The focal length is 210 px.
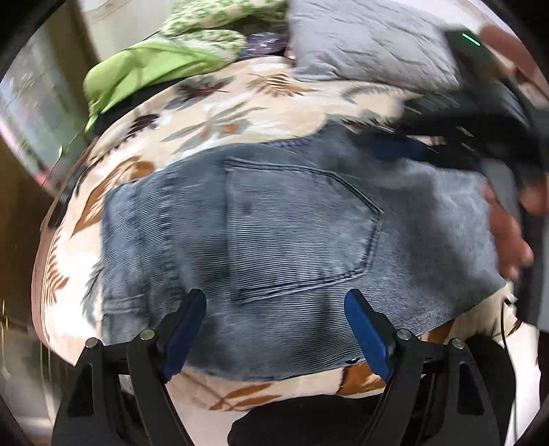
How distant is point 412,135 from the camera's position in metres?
0.122

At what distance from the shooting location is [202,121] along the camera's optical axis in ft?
1.005

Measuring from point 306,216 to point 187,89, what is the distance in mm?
441

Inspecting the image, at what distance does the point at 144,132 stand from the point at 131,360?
1.353ft

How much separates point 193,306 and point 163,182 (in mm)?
106

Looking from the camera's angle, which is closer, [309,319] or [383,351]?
[383,351]

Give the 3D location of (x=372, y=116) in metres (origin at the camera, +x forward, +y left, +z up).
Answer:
(0.295, -0.173, 0.210)

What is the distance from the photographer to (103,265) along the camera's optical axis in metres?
0.149

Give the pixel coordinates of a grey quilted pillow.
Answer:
[371,41]

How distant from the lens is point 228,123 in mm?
287

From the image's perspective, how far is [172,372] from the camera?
6.2 centimetres

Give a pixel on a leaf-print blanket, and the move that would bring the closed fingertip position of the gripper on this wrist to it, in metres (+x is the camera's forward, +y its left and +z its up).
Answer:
(219, 113), offset (0.182, 0.095, 0.247)

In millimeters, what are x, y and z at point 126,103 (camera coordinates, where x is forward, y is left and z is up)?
(319, 335, 301)

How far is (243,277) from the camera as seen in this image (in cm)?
13.6

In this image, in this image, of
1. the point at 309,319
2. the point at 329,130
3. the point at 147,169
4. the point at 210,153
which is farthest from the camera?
the point at 147,169

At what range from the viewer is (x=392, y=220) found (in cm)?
17.2

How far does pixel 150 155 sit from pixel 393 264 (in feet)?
1.118

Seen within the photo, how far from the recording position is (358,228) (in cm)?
16.6

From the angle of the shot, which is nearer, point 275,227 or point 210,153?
point 275,227
